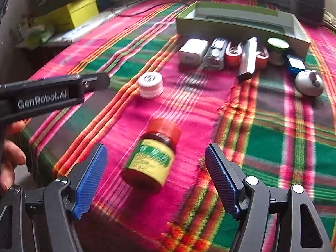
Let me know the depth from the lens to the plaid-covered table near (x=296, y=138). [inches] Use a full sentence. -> Relative to the camera, the plaid-covered table near (x=296, y=138) sits at a depth of 4.8 in.
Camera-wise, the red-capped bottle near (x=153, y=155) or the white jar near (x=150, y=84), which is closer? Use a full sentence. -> Between the red-capped bottle near (x=153, y=155) and the white jar near (x=150, y=84), the one more in the foreground is the red-capped bottle.
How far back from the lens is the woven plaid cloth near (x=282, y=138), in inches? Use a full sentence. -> Relative to the camera, the woven plaid cloth near (x=282, y=138) sits at a depth of 5.0 in.
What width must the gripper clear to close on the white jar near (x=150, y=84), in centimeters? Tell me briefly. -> Edge to edge, the white jar near (x=150, y=84) spans 2.7 cm.
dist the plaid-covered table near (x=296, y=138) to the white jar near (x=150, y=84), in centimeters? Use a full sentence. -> The white jar near (x=150, y=84) lies at a distance from the plaid-covered table near (x=296, y=138) of about 16.3 cm.
